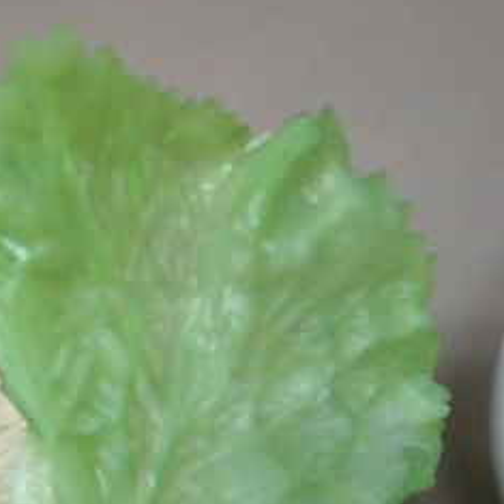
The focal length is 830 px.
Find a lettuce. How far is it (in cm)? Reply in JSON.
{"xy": [198, 299], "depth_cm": 12.9}
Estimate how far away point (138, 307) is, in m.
0.13
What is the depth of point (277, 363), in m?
0.14
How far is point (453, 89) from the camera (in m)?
0.32
